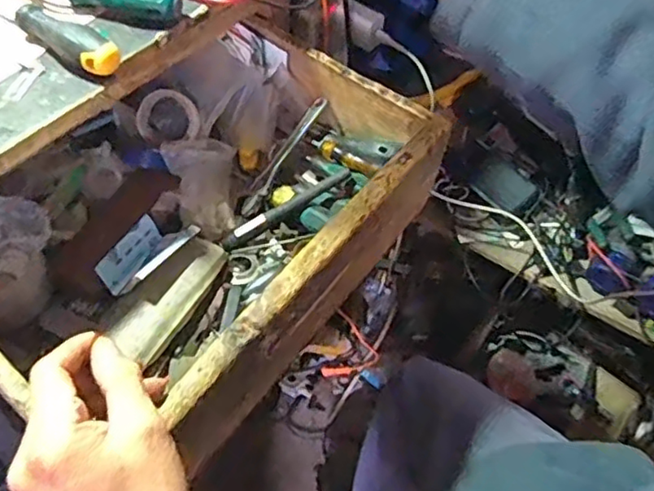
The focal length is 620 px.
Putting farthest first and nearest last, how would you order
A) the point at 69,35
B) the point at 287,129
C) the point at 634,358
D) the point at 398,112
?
1. the point at 634,358
2. the point at 287,129
3. the point at 398,112
4. the point at 69,35

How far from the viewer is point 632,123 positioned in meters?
0.37

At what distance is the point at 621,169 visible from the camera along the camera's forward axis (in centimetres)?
39.2

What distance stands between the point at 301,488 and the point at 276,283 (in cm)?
77.5

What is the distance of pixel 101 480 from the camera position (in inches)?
12.52

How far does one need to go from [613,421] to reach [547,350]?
118 mm

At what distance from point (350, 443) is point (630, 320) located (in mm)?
556

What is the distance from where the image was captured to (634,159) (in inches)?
15.05

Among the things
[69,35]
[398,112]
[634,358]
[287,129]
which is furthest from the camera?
[634,358]

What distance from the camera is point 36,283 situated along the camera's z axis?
50.3 centimetres

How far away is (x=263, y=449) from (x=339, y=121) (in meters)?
0.69

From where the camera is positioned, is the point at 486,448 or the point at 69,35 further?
the point at 486,448

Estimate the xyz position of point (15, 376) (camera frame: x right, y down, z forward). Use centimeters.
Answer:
(-20.2, 8.3, 40.5)

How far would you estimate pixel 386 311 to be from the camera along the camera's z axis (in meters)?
1.12

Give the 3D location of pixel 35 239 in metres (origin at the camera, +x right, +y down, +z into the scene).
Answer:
(-0.238, -0.005, 0.494)

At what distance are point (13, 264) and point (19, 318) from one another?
0.04 meters

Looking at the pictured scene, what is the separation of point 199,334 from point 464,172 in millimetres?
487

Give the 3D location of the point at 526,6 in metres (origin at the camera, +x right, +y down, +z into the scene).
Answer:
(0.126, -0.152, 0.387)

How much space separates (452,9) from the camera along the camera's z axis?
0.41 metres

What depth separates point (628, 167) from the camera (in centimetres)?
38.8

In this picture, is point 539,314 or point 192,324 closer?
point 192,324

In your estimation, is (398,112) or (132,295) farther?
(398,112)

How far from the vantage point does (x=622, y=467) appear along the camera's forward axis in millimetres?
548
